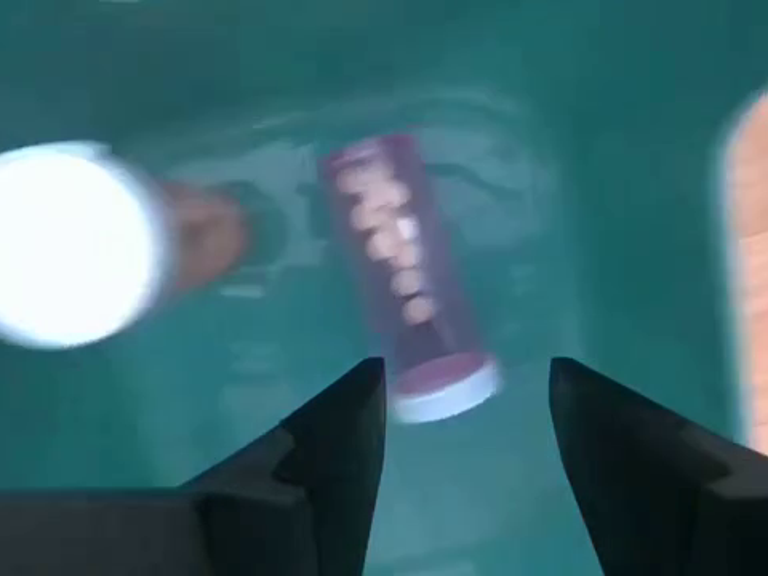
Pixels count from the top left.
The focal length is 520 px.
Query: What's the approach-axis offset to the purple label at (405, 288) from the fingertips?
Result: Approx. 1.1 inches.
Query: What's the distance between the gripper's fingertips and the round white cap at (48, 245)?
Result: Approx. 3.0 inches.
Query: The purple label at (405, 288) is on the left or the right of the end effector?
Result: Left.
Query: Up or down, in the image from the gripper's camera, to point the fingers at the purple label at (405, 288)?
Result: Up.
